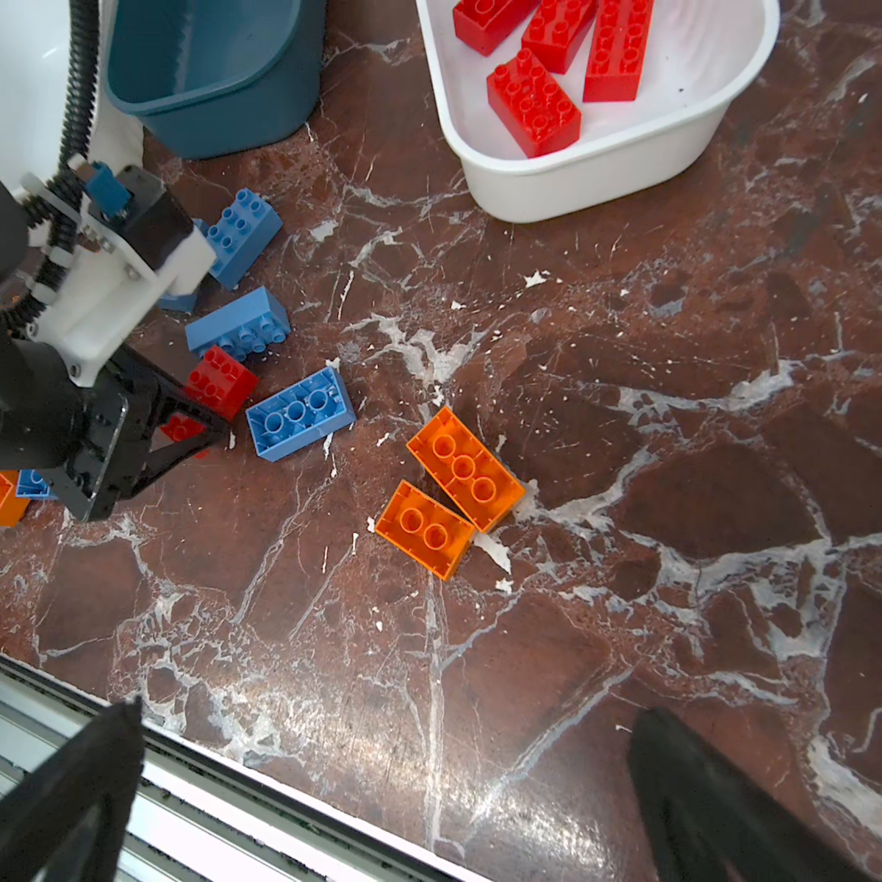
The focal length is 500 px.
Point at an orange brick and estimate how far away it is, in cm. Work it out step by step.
Location: (453, 454)
Edges: (444, 489), (487, 449)
Apparent span = sqrt((487 - 444)^2 + (489 - 449)^2) = 59 px
True span ≈ 3.2 cm
Depth = focal length * true span / apparent span = 500 * 3.2 / 59 = 27.1 cm
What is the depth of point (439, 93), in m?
0.281
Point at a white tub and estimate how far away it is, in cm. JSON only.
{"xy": [713, 38], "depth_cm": 28.4}
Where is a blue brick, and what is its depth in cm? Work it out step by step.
Location: (301, 414)
Edges: (253, 438), (345, 391)
Apparent span = sqrt((345 - 253)^2 + (438 - 391)^2) = 103 px
True span ≈ 6.7 cm
Depth = focal length * true span / apparent span = 500 * 6.7 / 103 = 32.5 cm
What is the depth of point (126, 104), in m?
0.358
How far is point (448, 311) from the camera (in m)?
0.322
